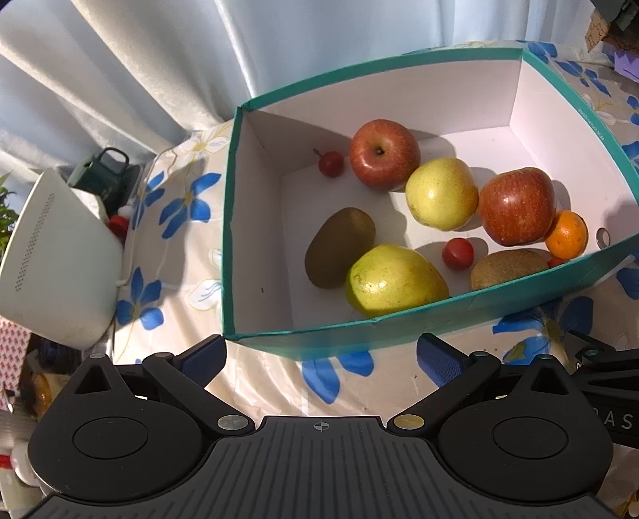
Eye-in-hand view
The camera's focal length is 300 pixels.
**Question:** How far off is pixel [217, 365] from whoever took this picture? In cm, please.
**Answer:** 12.4 cm.

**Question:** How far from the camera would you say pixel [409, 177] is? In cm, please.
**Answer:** 24.2 cm.

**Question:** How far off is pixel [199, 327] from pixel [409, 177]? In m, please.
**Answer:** 0.245 m.

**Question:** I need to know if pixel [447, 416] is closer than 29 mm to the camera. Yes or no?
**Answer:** No.

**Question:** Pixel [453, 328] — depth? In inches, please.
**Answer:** 7.9 in.

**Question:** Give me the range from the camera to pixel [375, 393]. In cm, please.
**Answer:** 21.3 cm.

